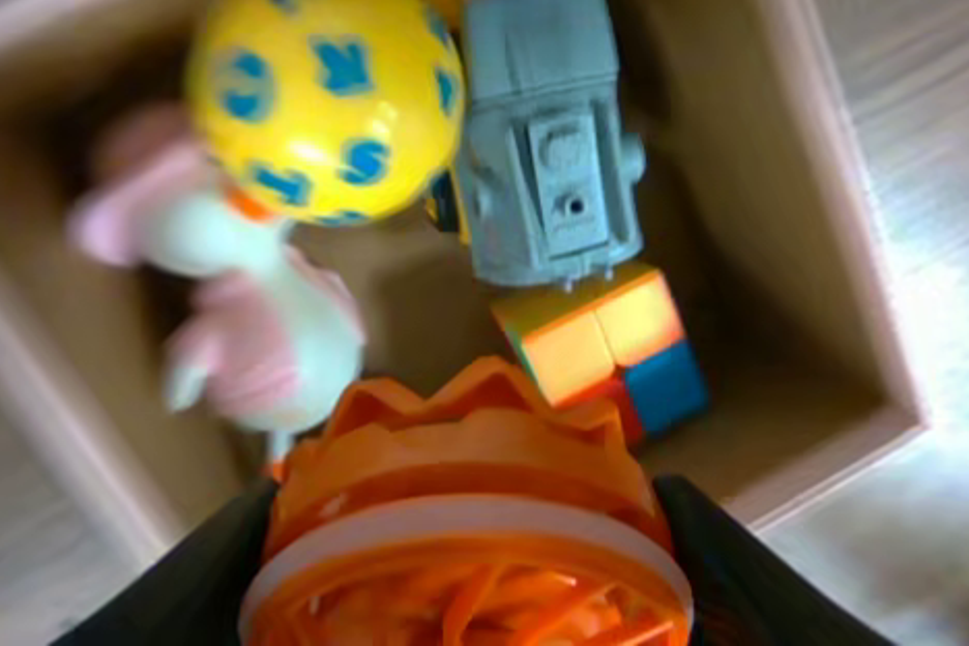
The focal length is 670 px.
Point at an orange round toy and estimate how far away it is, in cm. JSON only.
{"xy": [468, 533], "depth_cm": 6.9}
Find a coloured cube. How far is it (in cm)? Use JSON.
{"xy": [663, 379], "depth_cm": 21.9}
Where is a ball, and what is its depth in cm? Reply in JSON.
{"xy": [321, 67], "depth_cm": 14.1}
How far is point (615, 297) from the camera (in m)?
0.21
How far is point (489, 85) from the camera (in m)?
0.17
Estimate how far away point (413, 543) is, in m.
0.07
